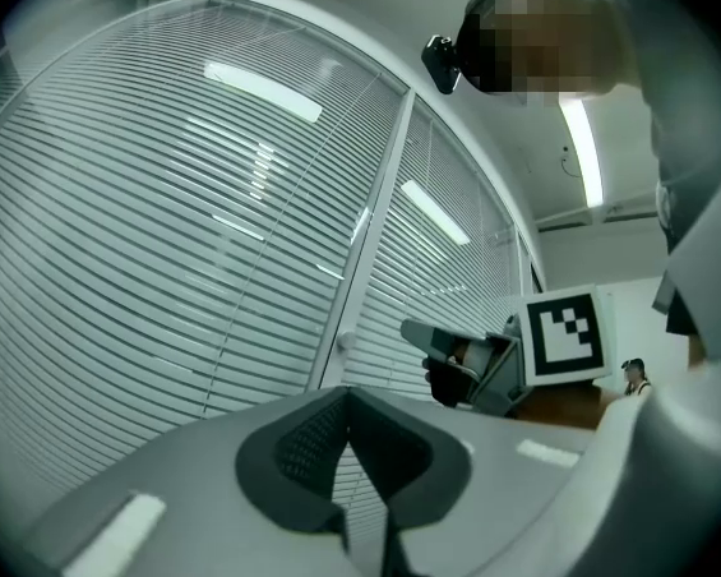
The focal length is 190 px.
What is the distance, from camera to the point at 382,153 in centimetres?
48.1

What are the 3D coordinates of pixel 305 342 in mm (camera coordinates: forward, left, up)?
(311, 93, -92)

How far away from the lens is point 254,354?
0.262 m

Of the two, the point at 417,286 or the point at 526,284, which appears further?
the point at 526,284

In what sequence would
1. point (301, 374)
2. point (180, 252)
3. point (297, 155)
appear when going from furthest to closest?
point (297, 155) > point (301, 374) > point (180, 252)

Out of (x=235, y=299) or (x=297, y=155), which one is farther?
(x=297, y=155)

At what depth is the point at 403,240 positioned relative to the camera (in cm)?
47.2

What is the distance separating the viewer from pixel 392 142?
493 millimetres

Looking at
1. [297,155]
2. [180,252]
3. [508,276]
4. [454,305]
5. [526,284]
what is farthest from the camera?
[526,284]

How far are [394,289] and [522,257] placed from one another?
131.9cm

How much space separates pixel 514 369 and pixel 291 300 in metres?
0.302

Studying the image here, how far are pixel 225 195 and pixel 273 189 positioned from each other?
8.6cm

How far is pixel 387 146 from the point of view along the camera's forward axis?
1.629 feet

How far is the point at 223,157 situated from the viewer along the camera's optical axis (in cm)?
26.0

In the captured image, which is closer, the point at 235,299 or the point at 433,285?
the point at 235,299

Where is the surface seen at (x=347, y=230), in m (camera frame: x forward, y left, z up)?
(0.388, 0.026, 0.120)

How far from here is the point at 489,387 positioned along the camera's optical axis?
11.1 cm

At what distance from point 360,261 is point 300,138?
30.4 cm

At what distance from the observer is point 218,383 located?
22.3cm

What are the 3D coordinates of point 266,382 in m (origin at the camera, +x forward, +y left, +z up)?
(0.264, 0.148, -0.148)

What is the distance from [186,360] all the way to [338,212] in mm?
372

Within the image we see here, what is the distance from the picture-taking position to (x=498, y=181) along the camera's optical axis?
3.565 feet

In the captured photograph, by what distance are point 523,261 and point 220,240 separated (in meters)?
1.665
